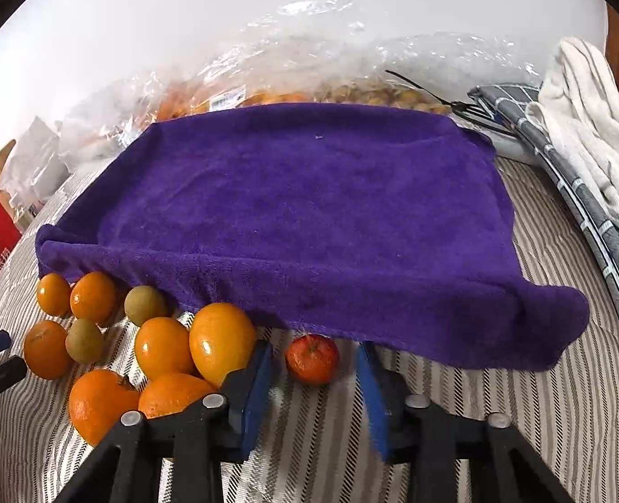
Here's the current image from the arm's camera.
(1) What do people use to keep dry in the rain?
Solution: An umbrella or raincoat
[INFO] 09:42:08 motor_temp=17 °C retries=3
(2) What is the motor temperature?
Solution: The motor temperature is 17 °C.
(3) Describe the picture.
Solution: A black and blue gripper is around a small red fruit, with orange and brownish fruits to the left, a purple towel behind, and clear plastic bags in the background.
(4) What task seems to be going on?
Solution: A gripper seems to be picking up or placing a small round fruit beside a cloth.
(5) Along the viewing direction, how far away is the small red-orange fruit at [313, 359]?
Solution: Roughly 0.107m.
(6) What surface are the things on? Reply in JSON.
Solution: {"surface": "striped cloth"}
